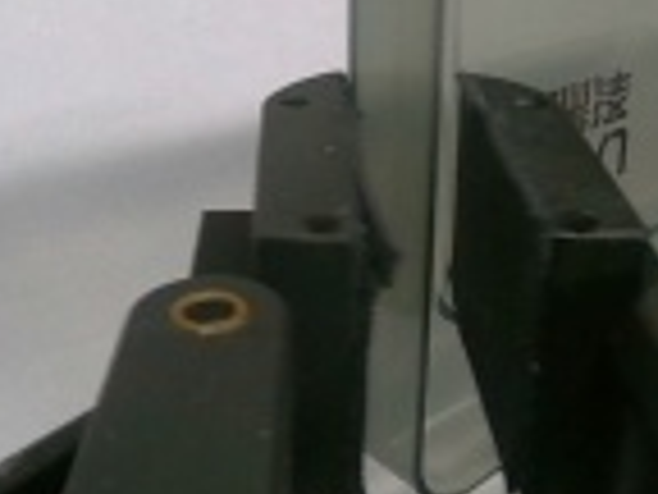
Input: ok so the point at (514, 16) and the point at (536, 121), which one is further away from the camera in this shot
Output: the point at (514, 16)
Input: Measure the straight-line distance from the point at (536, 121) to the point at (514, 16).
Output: approx. 4.4 centimeters
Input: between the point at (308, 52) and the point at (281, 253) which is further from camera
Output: the point at (308, 52)
